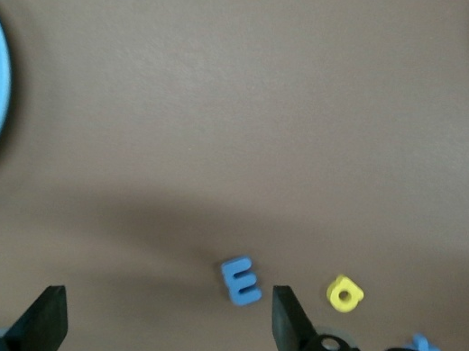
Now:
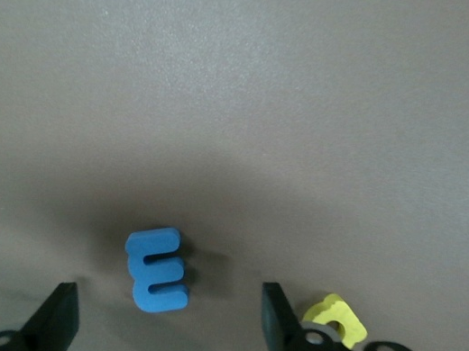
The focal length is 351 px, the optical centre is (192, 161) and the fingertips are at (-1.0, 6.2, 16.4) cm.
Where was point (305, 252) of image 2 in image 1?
[320, 254]
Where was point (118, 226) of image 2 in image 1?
[216, 258]
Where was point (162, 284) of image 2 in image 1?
[246, 288]
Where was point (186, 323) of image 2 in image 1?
[262, 308]
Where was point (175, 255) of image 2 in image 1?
[250, 270]
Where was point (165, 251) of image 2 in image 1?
[244, 269]
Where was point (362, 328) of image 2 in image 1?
[360, 291]
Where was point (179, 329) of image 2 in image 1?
[259, 312]
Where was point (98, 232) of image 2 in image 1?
[205, 265]
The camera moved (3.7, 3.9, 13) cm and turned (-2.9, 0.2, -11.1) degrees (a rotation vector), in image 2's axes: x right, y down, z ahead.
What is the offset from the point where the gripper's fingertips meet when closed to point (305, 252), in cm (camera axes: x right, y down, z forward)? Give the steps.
Match in image 1: (320, 254)
Lens distortion: small
Without the rotation = (320, 254) rotated by (2.9, -0.2, 11.1) degrees = (299, 258)
Disparity in x = 299 - 305 = -6 px, too small to triangulate
Depth ≈ 16.2 cm
Right of the camera = (x - centre x) * depth / focal length = (305 - 192) * 16.2 / 351 = 5.2 cm
Down from the camera = (y - centre y) * depth / focal length = (252 - 161) * 16.2 / 351 = 4.2 cm
Offset = (right, down, depth) - fingertips = (5.2, 4.2, 16.2) - (-1.0, 6.2, 16.4) = (6.2, -2.0, -0.2) cm
Between the fingers? no
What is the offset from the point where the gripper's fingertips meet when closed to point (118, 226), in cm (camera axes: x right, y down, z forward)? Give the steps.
Match in image 1: (216, 258)
Lens distortion: small
Without the rotation = (216, 258) rotated by (2.9, -0.2, 11.1) degrees = (197, 242)
Disparity in x = 197 - 118 = 79 px
Pixels from centre = 197 - 192 = 5 px
Depth = (focal length * move right - pixels from centre * move ahead) / disparity = (351 * 3.7 - 5 * 13) / 79 = (1298.7 - 65) / 79 = 1233.7 / 79 = 15.6 cm
Right of the camera = (x - centre x) * depth / focal length = (118 - 192) * 15.6 / 351 = -3.3 cm
Down from the camera = (y - centre y) * depth / focal length = (226 - 161) * 15.6 / 351 = 2.9 cm
Offset = (right, down, depth) - fingertips = (-3.3, 2.9, 15.6) - (-1.0, 6.2, 16.4) = (-2.3, -3.3, -0.8) cm
Between the fingers? no
